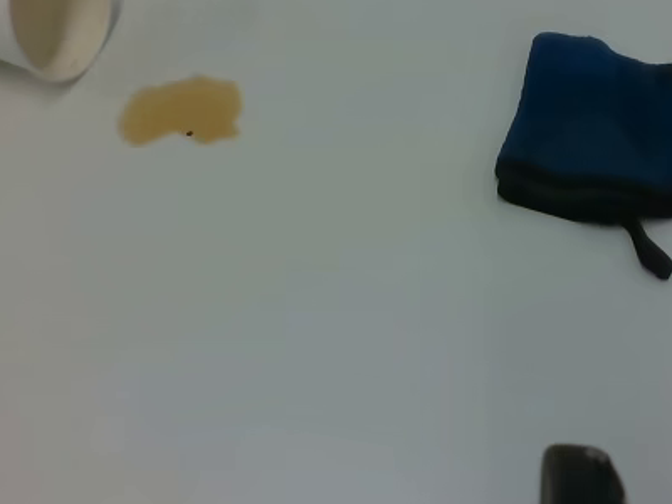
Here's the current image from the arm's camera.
**Hey, which is nearer the camera, the rag at pixel 603,145 or the spot at 551,9?**
rag at pixel 603,145

**In three-dimensional space, how far apart are the rag at pixel 603,145 and the spot at 560,182 in centimetres? Leave out the unit.**
3.3

**Find out if the spot at 560,182 is farther than 80 cm from the camera**
no

